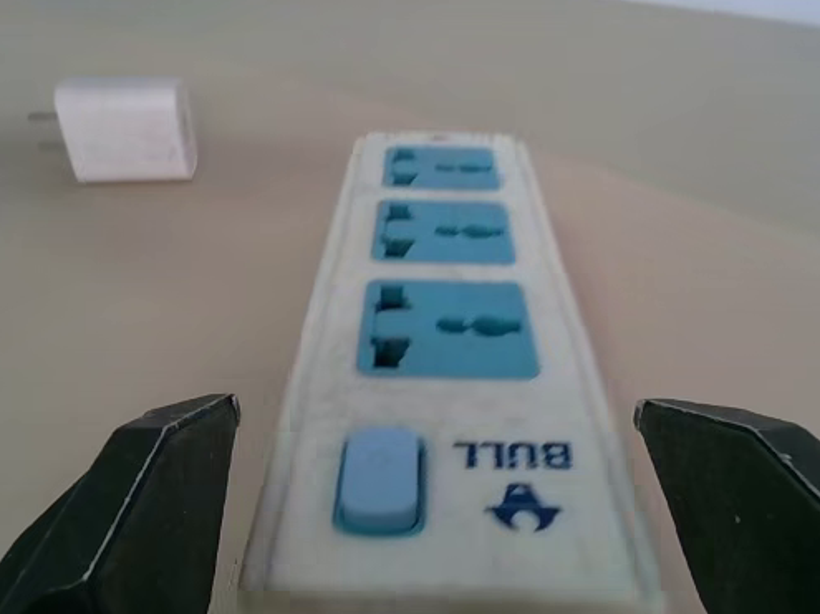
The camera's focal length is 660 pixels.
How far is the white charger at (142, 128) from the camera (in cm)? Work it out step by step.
Actual size ≈ 4.9 cm
Edges: (61, 131), (191, 127)
Apparent size = sqrt((191 - 61)^2 + (131 - 127)^2) = 130 px
Depth = focal length * actual size / apparent size = 660 * 4.9 / 130 = 24.9 cm
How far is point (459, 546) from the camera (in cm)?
9.0
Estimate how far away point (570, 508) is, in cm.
9.6
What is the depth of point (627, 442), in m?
0.165
